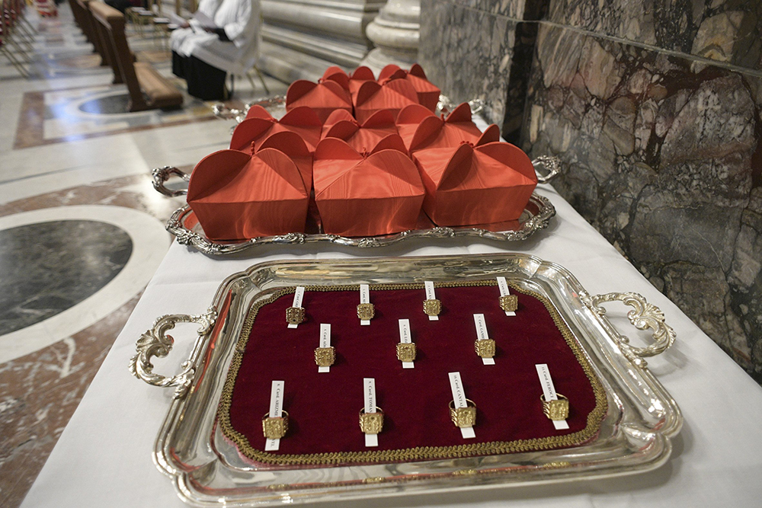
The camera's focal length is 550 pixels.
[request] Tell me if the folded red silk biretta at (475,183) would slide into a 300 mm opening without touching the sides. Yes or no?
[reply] yes
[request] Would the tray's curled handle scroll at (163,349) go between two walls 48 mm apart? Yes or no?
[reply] no
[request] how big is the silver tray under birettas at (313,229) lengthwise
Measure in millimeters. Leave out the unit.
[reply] 590
